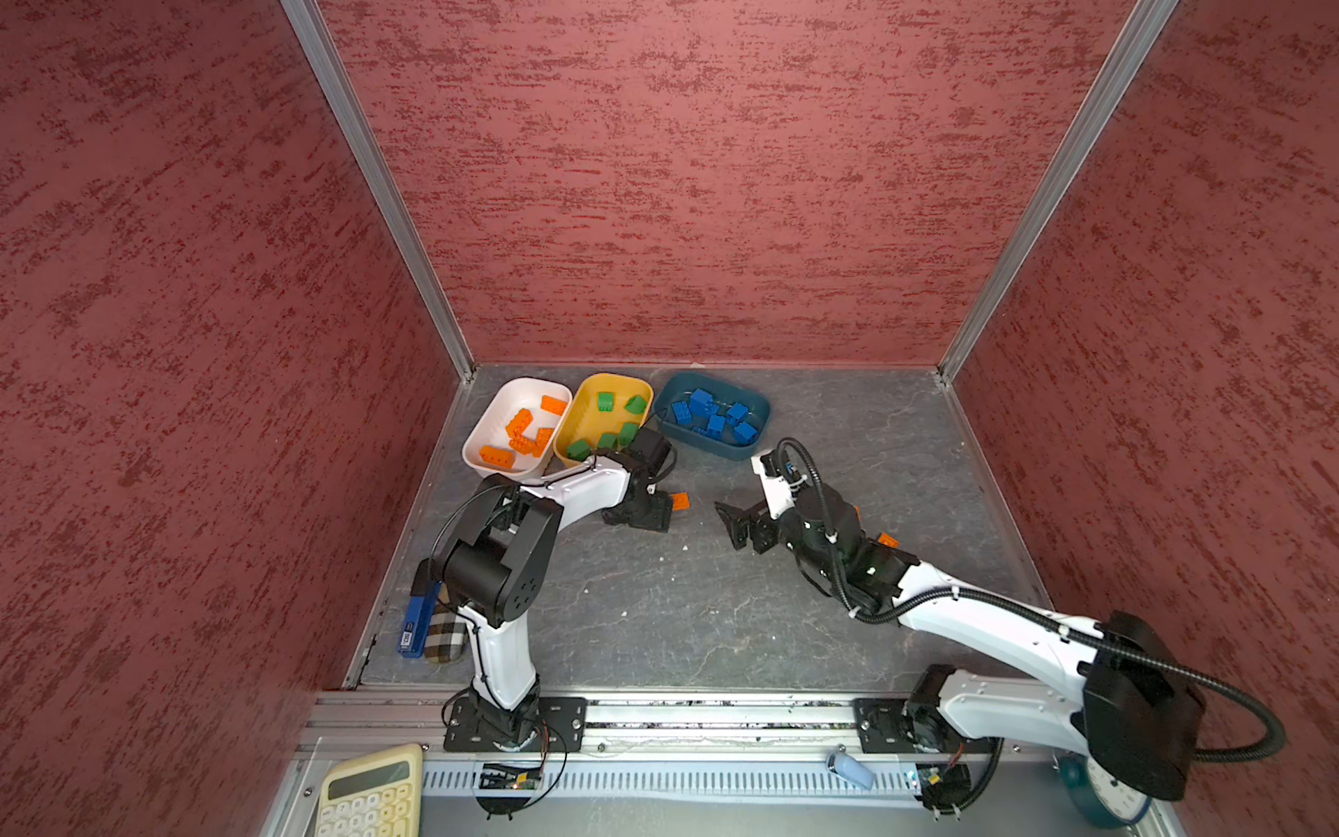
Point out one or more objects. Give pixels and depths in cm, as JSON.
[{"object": "small blue cylinder", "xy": [842, 763], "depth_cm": 69.4}, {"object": "cream calculator", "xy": [376, 793], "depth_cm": 69.0}, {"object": "blue stapler", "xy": [416, 621], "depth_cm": 82.2}]
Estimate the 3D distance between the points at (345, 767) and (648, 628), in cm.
46.5
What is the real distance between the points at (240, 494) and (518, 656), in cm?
41.0
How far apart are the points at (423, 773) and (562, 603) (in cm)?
29.1
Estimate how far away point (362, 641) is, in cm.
88.8
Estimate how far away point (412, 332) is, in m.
1.048
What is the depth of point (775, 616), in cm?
87.0
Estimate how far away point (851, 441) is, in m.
1.103
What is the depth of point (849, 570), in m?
0.611
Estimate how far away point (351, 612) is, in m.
0.870
